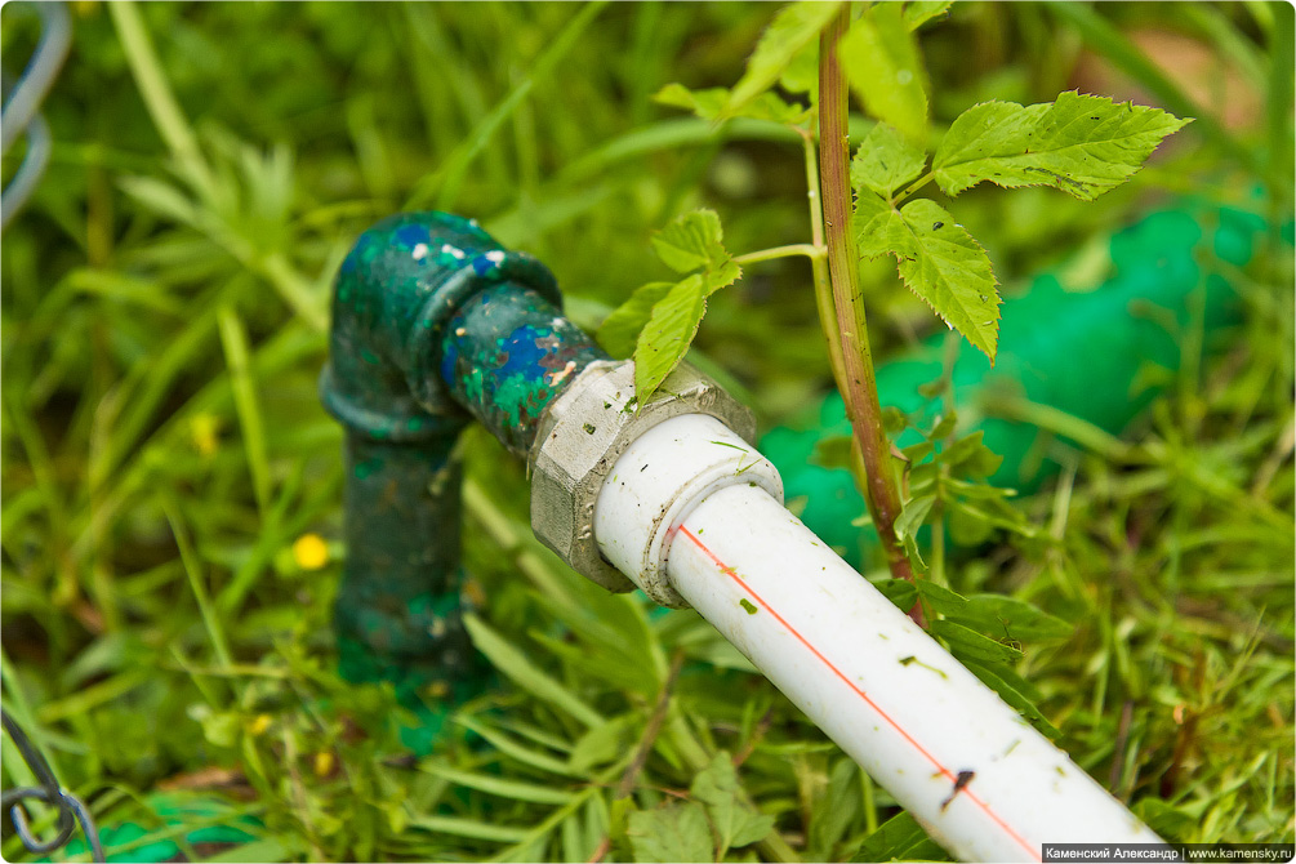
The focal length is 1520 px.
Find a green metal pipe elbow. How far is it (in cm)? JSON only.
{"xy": [414, 414], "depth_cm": 36.0}
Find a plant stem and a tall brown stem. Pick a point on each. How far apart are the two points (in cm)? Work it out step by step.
Plant stem: pixel (823, 265), depth ≈ 31.3 cm
Tall brown stem: pixel (850, 301), depth ≈ 30.1 cm
Offset across the image ≈ 0.9 cm
Depth offset = 31.3 − 30.1 = 1.2 cm
Straight-line distance = √(offset across the image² + depth offset²) = √(0.9² + 1.2²) = 1.5 cm
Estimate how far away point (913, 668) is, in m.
0.275
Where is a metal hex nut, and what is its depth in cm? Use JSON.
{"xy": [598, 449], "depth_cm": 30.1}
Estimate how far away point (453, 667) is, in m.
0.408
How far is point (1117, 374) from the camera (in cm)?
48.3
